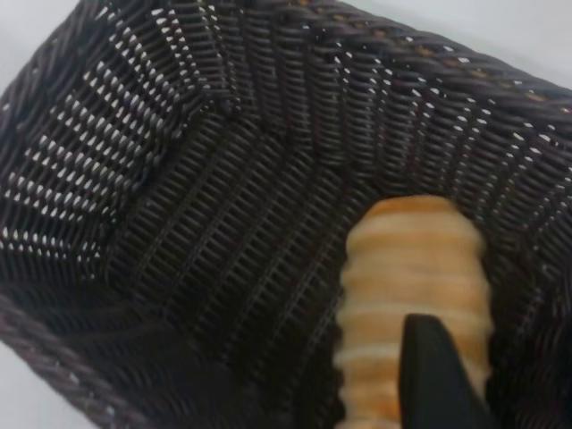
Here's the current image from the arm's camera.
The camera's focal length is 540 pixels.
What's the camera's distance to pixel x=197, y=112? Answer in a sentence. The distance from the camera to pixel x=197, y=112 is 347 millimetres.
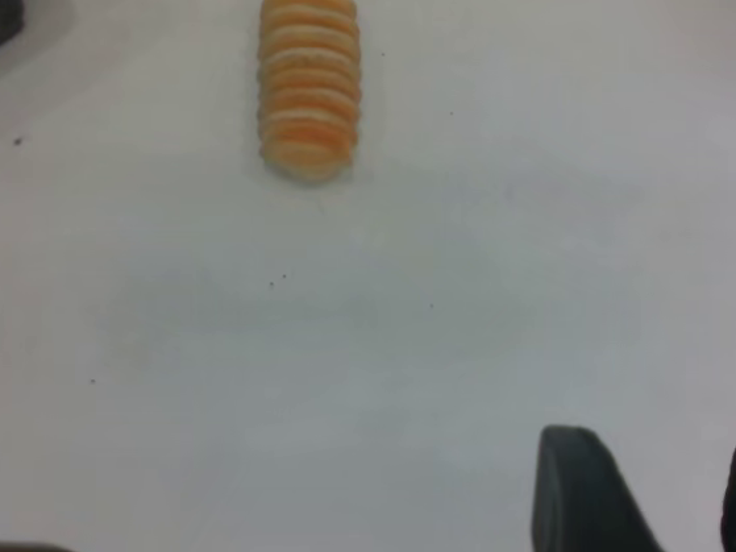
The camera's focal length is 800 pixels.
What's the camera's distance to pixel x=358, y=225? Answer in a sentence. The distance from the camera to pixel x=358, y=225 is 488 millimetres.
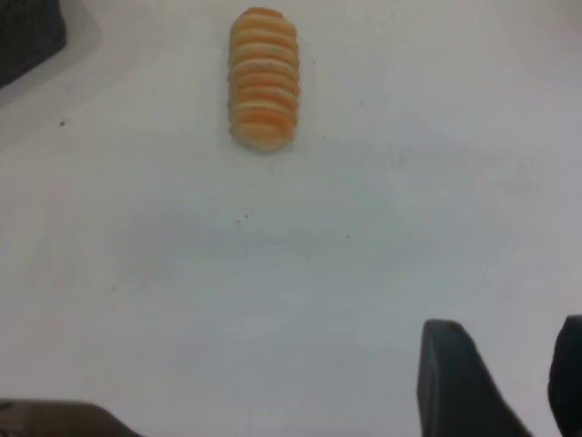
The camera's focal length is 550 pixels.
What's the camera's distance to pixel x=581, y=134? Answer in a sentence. The distance from the camera to pixel x=581, y=134 is 506 millimetres.
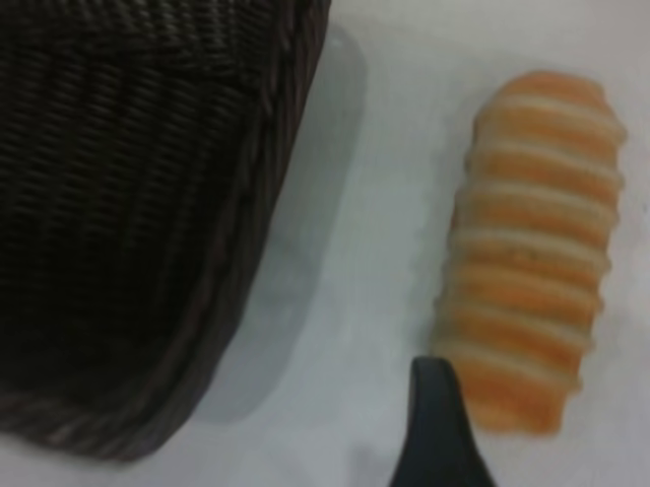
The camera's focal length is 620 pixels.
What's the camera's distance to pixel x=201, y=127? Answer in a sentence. The distance from the camera to pixel x=201, y=127 is 319 millimetres.
